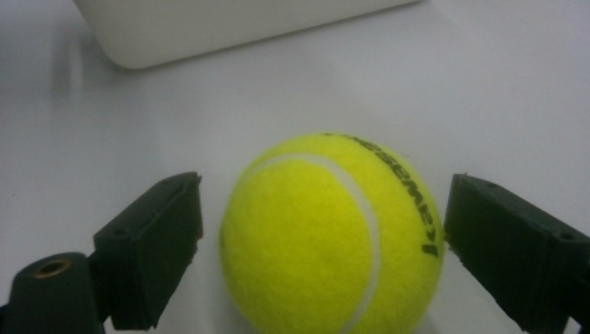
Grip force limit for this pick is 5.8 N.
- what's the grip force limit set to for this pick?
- 5.8 N
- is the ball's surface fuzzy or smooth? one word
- Fuzzy
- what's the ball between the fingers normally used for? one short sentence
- It is used for playing tennis.
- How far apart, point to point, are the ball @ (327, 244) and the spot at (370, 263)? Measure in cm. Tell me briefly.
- The ball @ (327, 244) and the spot at (370, 263) sit about 1 centimetre from each other.
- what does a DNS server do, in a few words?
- Translates domain names to IP addresses
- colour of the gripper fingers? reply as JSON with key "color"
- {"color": "black"}
